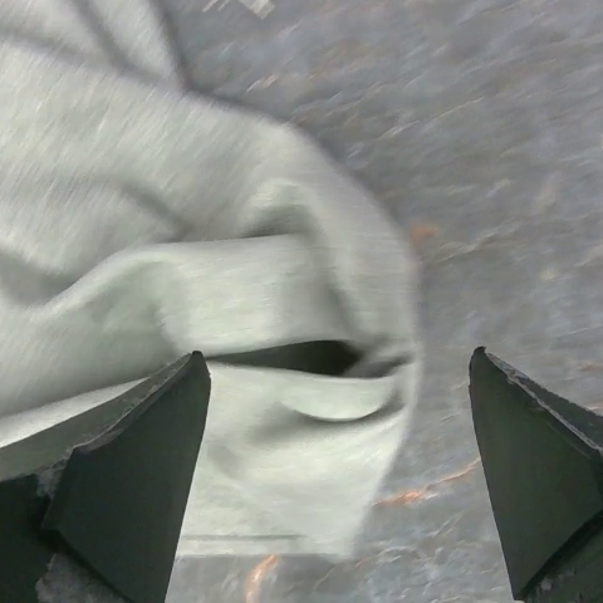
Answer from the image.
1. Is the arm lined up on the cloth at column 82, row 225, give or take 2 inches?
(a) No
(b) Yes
(a) No
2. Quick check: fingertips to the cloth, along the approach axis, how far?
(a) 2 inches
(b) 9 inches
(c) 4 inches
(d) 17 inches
(c) 4 inches
